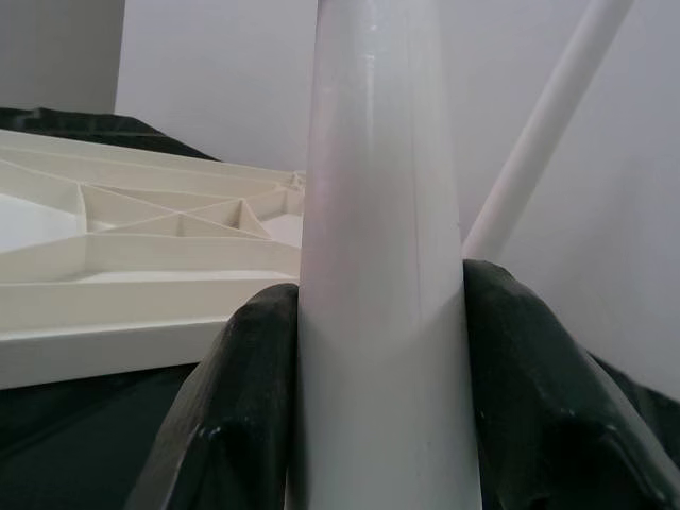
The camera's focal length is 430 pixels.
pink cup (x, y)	Not visible
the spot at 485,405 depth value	0.072 m
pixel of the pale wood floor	No pale wood floor visible
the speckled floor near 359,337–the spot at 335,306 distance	Not found
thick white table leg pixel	377,267
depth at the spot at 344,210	0.083 m
